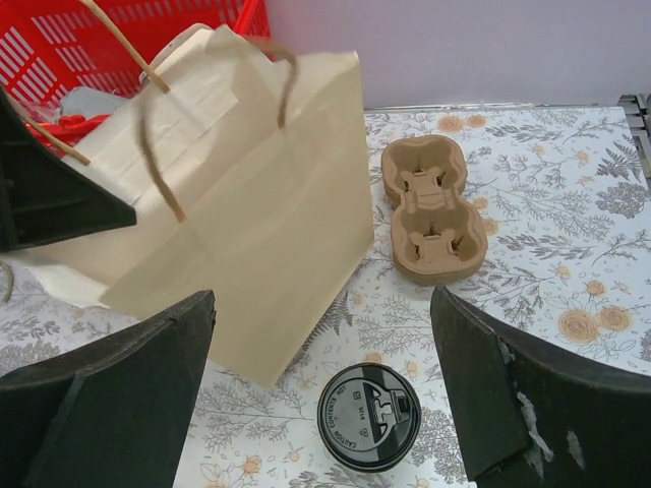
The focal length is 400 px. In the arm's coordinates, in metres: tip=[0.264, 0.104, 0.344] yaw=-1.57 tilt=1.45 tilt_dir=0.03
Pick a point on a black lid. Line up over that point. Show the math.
Black lid: pixel (369, 407)
Where the gripper would land: (374, 417)
Gap right in the picture ≈ -0.004 m
Gap up in the picture ≈ 0.008 m
Picture right, in the arm's axes = (cos(yaw), sin(yaw)) = (cos(-1.57), sin(-1.57)) = (0.001, -1.000)
Picture up, in the arm's axes = (-sin(yaw), cos(yaw)) = (1.000, 0.001)
Move = gap right × picture right + gap up × picture up = -0.004 × (0.001, -1.000) + 0.008 × (1.000, 0.001) = (0.008, 0.004) m
Target = tip + move = (0.264, 0.104) + (0.008, 0.004) = (0.272, 0.108) m
Distance to move = √(0.008² + 0.004²) = 0.009 m
Already lined up (within 0.02 m)? 0.009 < 0.02, so yes
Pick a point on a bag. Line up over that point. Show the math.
Bag: pixel (275, 234)
Where the gripper would land: (374, 417)
Gap right in the picture ≈ -0.066 m
Gap up in the picture ≈ 0.124 m
Picture right, in the arm's axes = (cos(yaw), sin(yaw)) = (cos(-1.57), sin(-1.57)) = (0.001, -1.000)
Picture up, in the arm's axes = (-sin(yaw), cos(yaw)) = (1.000, 0.001)
Move = gap right × picture right + gap up × picture up = -0.066 × (0.001, -1.000) + 0.124 × (1.000, 0.001) = (0.124, 0.066) m
Target = tip + move = (0.264, 0.104) + (0.124, 0.066) = (0.388, 0.170) m
Distance to move = √(0.124² + 0.066²) = 0.140 m
Already lined up (within 0.02 m)? 0.140 ≥ 0.02, so no
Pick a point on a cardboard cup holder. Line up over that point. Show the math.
Cardboard cup holder: pixel (439, 243)
Where the gripper would land: (374, 417)
Gap right in the picture ≈ 0.088 m
Gap up in the picture ≈ 0.216 m
Picture right, in the arm's axes = (cos(yaw), sin(yaw)) = (cos(-1.57), sin(-1.57)) = (0.001, -1.000)
Picture up, in the arm's axes = (-sin(yaw), cos(yaw)) = (1.000, 0.001)
Move = gap right × picture right + gap up × picture up = 0.088 × (0.001, -1.000) + 0.216 × (1.000, 0.001) = (0.216, -0.088) m
Target = tip + move = (0.264, 0.104) + (0.216, -0.088) = (0.480, 0.016) m
Distance to move = √(0.216² + (-0.088)²) = 0.233 m
Already lined up (within 0.02 m)? 0.233 ≥ 0.02, so no
